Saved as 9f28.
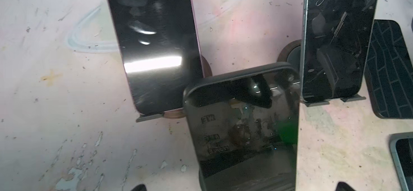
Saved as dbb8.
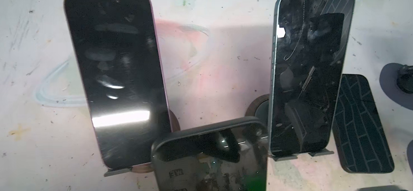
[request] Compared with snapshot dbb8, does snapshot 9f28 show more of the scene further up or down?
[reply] down
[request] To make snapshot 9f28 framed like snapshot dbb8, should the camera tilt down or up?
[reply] up
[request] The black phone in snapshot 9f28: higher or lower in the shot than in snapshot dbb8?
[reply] higher
